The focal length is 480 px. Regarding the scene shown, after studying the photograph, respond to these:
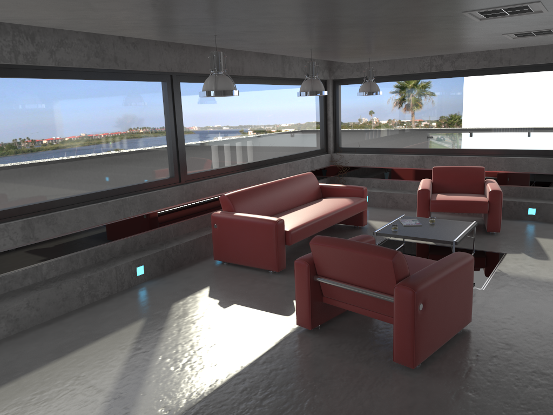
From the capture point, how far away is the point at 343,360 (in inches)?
147

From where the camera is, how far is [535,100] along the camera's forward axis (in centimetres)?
787

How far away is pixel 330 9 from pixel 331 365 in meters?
2.68

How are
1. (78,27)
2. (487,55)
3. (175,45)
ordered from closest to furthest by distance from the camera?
1. (78,27)
2. (175,45)
3. (487,55)

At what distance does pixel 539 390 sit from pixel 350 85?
7.39 meters

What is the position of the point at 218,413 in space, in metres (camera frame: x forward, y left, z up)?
(3.15, 0.38, -1.35)

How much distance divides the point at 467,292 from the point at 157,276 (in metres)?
3.54

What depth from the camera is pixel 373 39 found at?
5253mm

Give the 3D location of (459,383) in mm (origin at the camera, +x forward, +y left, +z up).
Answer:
(3369, -1286, -1237)

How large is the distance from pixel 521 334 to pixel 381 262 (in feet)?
5.01

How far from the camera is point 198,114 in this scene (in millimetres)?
6853

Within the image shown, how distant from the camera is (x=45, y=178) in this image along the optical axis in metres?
5.04

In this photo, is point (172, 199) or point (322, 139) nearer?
point (172, 199)

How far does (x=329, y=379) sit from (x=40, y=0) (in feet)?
10.3

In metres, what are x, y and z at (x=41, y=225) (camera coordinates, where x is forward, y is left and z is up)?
(4.90, 2.40, -0.18)

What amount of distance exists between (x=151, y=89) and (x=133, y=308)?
2.81 meters

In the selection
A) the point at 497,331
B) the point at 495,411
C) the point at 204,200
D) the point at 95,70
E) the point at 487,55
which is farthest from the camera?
the point at 487,55

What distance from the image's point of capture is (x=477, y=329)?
4150 mm

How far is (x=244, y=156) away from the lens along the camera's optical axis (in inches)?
308

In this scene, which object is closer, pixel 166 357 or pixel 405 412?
pixel 405 412

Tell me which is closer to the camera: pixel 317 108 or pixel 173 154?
pixel 173 154

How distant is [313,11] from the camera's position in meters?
3.56

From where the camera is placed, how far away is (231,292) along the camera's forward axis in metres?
5.23
